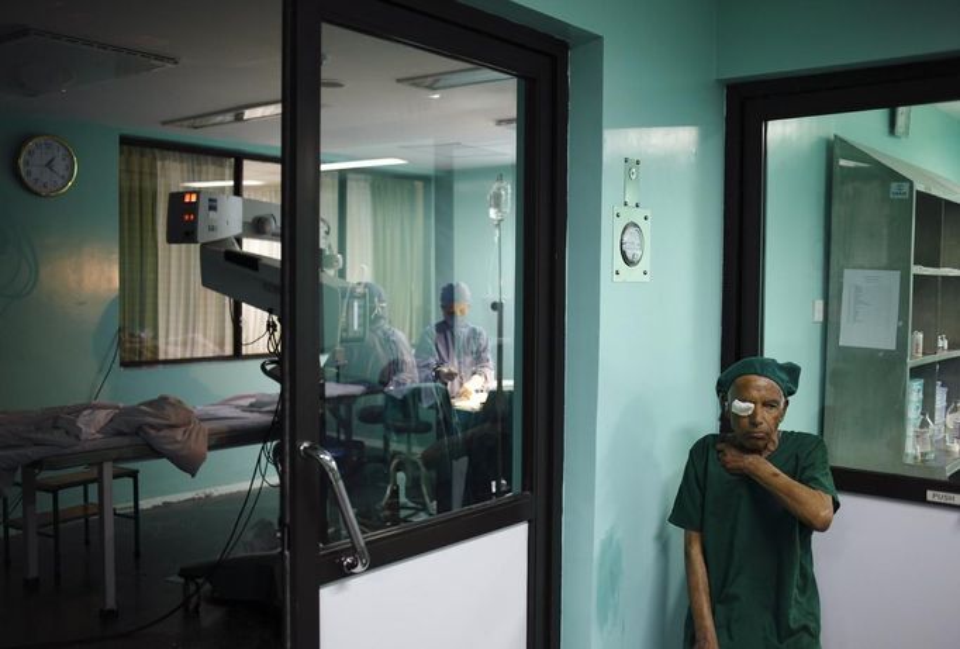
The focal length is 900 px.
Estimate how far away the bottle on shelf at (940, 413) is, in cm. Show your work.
Endpoints: (940, 381), (937, 439)
True size ~ 17.5 cm
Size in the image = sqrt((940 - 937)**2 + (439 - 381)**2) = 58 px
Distance = focal length * true size / size in the image = 900 * 17.5 / 58 = 271.6 cm
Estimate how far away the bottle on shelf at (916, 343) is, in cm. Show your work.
Endpoints: (917, 330), (916, 359)
True size ~ 9.0 cm
Size in the image = sqrt((917 - 916)**2 + (359 - 330)**2) = 29 px
Distance = focal length * true size / size in the image = 900 * 9.0 / 29 = 279.3 cm
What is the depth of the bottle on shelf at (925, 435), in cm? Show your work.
Endpoints: (924, 413), (924, 462)
True size ~ 15.2 cm
Size in the image = 462 - 413 = 49 px
Distance = focal length * true size / size in the image = 900 * 15.2 / 49 = 279.2 cm
